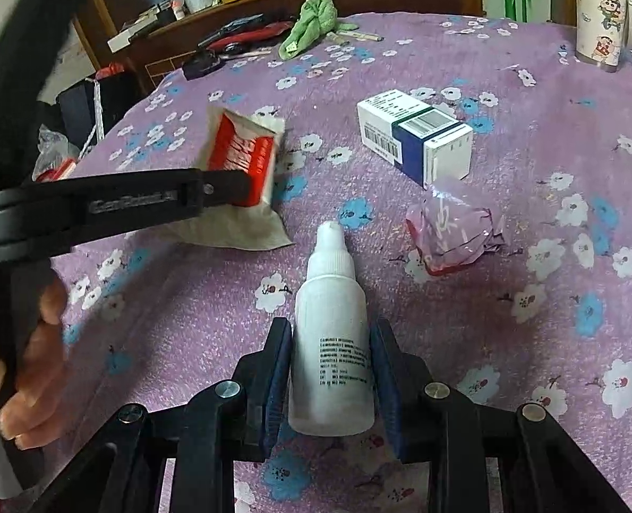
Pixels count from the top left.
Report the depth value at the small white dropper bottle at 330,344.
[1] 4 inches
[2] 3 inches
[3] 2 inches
1
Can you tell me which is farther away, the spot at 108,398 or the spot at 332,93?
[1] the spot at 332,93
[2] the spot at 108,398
1
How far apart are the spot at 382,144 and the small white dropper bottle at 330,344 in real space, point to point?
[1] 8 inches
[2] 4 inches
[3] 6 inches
3
